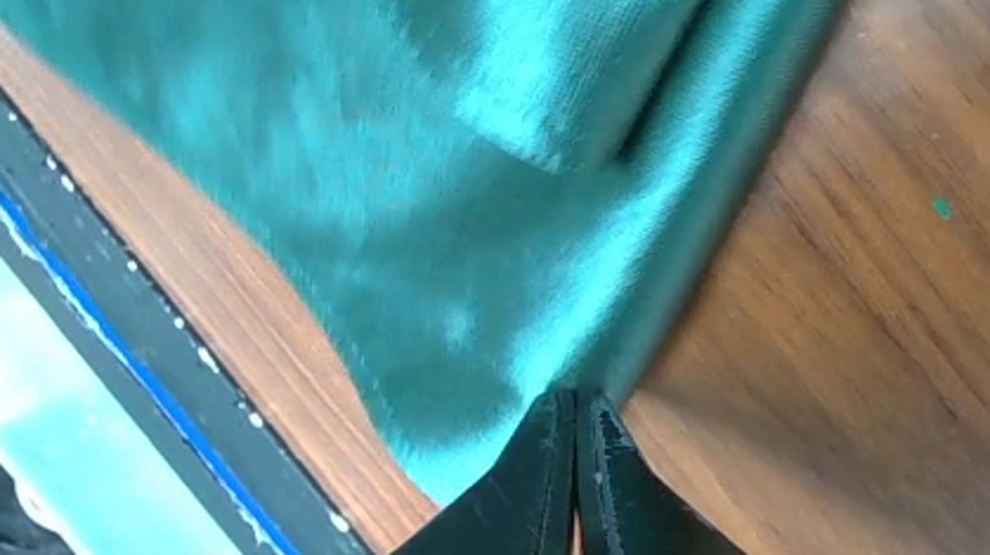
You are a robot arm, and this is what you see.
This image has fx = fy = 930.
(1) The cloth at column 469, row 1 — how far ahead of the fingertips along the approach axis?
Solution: 0.024 m.
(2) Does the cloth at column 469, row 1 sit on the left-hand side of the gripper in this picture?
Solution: Yes.
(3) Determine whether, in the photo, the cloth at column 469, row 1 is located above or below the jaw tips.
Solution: Above.
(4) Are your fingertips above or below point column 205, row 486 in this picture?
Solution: Above.
